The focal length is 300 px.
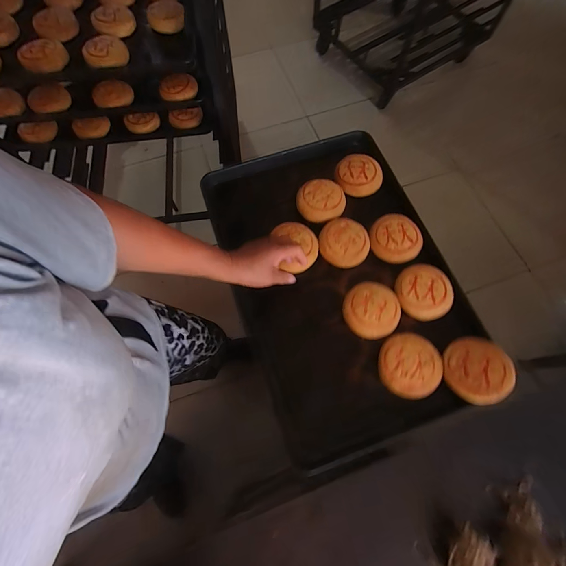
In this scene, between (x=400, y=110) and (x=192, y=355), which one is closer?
(x=192, y=355)

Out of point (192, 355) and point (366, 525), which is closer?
point (366, 525)

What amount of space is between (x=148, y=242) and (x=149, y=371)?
18.4cm

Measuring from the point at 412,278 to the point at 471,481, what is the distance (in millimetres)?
346

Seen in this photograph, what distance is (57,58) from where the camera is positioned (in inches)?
29.06

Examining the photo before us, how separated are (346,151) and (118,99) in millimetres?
639

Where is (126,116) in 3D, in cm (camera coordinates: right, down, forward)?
(-45.1, -47.9, 87.1)

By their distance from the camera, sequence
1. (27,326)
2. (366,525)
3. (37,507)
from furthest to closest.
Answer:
(366,525), (37,507), (27,326)

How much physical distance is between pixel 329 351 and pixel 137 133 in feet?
2.85

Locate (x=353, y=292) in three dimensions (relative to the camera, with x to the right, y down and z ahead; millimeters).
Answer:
(128, 17, 553)

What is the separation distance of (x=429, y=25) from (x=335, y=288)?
5.321 ft

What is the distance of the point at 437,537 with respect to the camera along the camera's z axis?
17.93 inches

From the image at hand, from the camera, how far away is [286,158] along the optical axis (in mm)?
680

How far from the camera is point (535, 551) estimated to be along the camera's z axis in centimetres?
43.4

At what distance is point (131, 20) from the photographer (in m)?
0.79

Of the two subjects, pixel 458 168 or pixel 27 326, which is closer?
pixel 27 326

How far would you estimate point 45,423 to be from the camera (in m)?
0.20

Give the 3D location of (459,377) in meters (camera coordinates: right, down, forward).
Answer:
(0.287, 0.155, 0.492)

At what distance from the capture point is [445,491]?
1.589ft

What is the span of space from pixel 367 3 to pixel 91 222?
255.5cm

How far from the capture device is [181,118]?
882mm

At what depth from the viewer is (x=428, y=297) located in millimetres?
545

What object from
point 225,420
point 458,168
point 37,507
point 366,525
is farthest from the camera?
point 458,168
